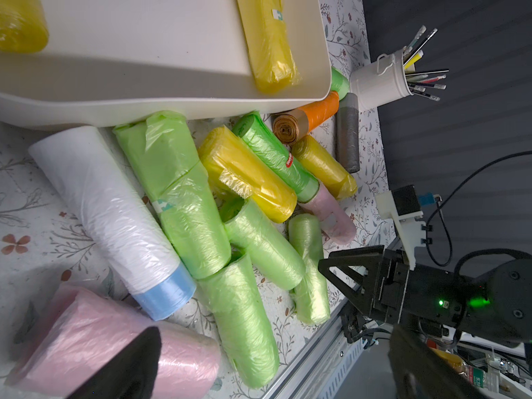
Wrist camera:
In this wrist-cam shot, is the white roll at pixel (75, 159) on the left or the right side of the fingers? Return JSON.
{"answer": "left"}
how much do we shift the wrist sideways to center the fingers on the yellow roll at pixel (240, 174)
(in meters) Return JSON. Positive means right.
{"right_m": -0.034}
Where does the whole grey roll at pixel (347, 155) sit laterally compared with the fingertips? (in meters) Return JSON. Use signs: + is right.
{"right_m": 0.145}
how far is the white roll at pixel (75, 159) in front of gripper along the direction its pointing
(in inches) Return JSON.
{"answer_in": 3.3}
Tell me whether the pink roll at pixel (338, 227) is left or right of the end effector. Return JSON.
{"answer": "right"}
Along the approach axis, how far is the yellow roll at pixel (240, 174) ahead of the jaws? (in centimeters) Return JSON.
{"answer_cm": 16.9}
